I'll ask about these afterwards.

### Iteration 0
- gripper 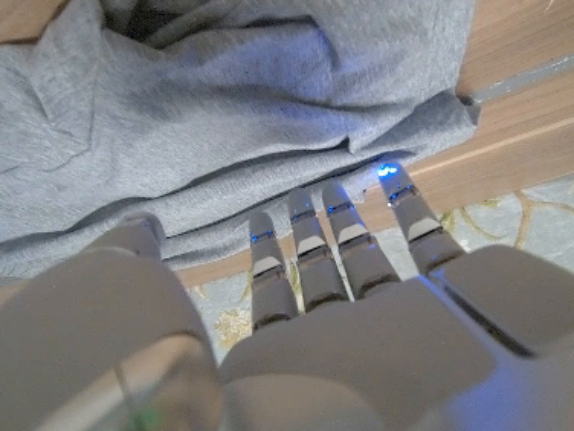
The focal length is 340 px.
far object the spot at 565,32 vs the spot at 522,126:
spot at 522,126
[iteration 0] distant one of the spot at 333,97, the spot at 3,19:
spot at 333,97

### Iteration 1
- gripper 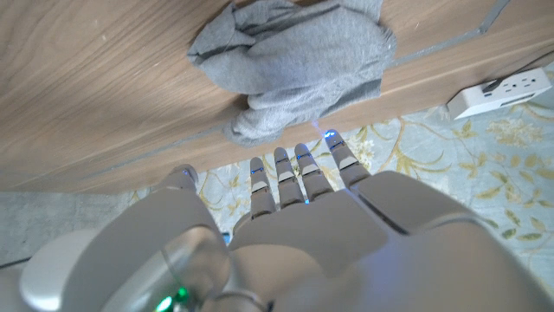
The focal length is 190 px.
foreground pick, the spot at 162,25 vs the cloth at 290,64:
spot at 162,25
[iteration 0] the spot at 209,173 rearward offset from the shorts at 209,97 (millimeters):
78
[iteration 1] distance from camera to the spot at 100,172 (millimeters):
599
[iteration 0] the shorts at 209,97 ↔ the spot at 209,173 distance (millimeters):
85
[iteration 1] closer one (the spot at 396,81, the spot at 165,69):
spot at 165,69
